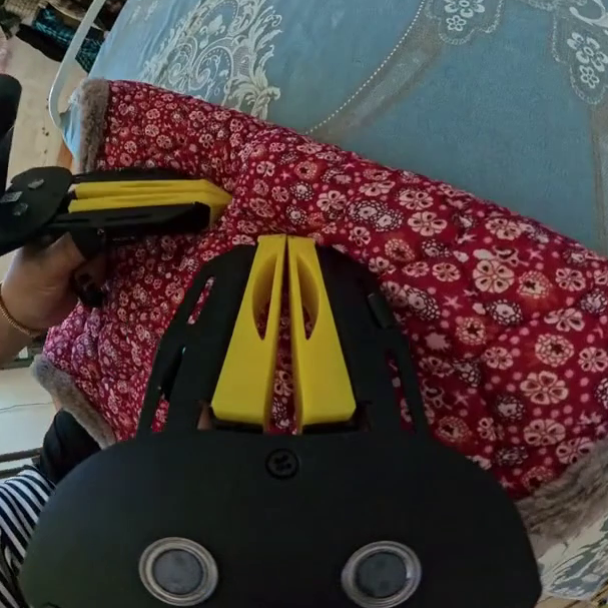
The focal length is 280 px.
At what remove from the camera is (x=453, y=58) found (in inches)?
4.89

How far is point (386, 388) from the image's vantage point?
0.232 feet

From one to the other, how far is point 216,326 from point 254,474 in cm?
4.3

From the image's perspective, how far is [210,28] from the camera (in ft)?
0.720

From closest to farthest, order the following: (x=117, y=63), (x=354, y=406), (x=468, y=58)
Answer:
1. (x=354, y=406)
2. (x=468, y=58)
3. (x=117, y=63)

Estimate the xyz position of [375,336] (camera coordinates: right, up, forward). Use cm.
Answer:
(2.1, -1.0, 8.2)

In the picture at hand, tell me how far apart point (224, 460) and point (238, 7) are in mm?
397

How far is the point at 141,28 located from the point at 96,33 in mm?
1435

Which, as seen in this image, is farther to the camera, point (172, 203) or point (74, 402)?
point (74, 402)

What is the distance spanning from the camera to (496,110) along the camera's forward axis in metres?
0.120

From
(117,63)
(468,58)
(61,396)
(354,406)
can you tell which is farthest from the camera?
(117,63)

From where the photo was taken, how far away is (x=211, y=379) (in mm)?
69

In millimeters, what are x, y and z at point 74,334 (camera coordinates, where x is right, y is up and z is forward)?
(-207, -37, 208)

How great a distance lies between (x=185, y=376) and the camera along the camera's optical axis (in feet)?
0.224

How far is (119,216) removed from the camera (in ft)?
0.407

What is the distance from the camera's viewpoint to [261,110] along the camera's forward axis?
7.91 inches

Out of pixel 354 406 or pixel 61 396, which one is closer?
pixel 354 406

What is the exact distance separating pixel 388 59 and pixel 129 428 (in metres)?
0.328

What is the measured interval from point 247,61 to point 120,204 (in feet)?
0.656

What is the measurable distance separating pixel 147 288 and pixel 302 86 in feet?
0.642

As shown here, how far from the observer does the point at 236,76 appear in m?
0.209

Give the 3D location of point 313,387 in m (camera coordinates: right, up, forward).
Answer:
(0.002, -0.021, 0.071)

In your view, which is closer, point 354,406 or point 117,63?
point 354,406
